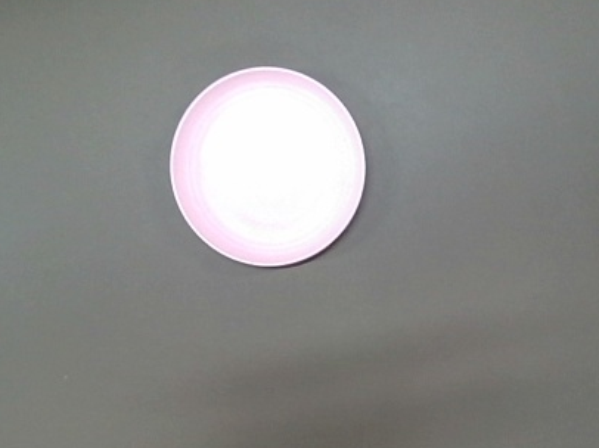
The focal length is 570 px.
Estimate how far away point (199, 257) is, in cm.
61.6
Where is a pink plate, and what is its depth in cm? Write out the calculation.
Location: (269, 156)
Edges: (198, 96), (336, 235)
Apparent size = √((336 − 198)² + (235 − 96)²) = 196 px
True size ≈ 19.7 cm
Distance = focal length × true size / apparent size = 570 × 19.7 / 196 = 57.3 cm
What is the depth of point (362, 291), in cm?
61.7
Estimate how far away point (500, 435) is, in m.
0.635
